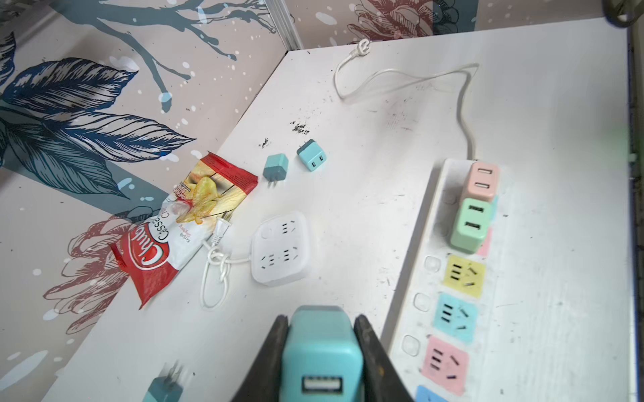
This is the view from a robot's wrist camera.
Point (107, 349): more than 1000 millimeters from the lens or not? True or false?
false
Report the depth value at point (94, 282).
46.3 centimeters
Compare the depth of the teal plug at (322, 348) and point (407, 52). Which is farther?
point (407, 52)
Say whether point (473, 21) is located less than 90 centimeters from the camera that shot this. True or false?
true
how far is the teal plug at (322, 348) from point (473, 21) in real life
68.0 centimeters
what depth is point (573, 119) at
30.7 centimeters
